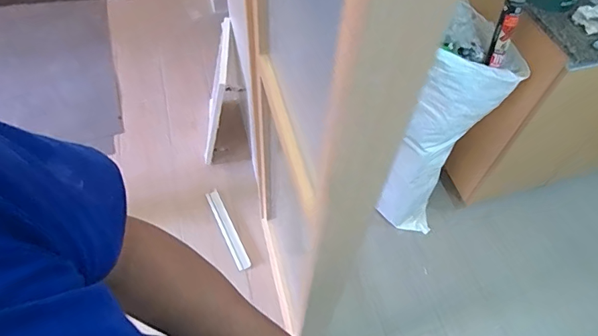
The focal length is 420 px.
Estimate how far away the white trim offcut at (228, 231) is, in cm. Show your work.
Endpoints: (210, 192), (247, 270)
Real size: about 32.5 cm
Size in the image = sqrt((247 - 210)^2 + (270 - 192)^2) = 86 px
Distance = focal length * real size / size in the image = 420 * 32.5 / 86 = 158.7 cm
